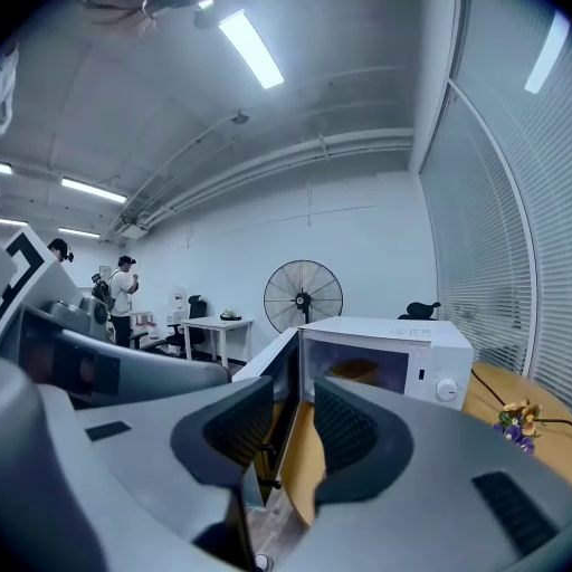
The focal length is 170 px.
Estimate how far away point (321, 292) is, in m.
1.551
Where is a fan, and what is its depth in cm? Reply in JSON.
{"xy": [303, 293], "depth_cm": 160.6}
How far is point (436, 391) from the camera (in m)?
0.236
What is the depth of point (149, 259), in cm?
338.1
